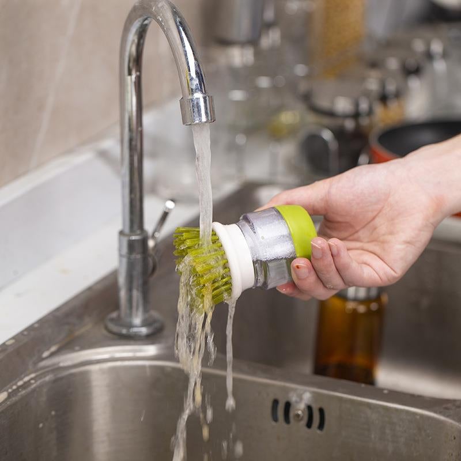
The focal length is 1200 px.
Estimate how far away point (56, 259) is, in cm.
112.2
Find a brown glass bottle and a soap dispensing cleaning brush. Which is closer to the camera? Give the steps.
Brown glass bottle: at (350, 334), depth: about 111.0 cm
Soap dispensing cleaning brush: at (246, 251), depth: about 85.5 cm
Depths: 85.5 < 111.0
Closer to the camera: soap dispensing cleaning brush
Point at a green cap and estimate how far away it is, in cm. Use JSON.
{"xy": [299, 228], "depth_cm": 88.3}
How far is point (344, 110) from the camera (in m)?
1.382
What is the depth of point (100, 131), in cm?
125.2
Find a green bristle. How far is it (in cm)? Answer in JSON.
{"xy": [204, 264], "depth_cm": 85.4}
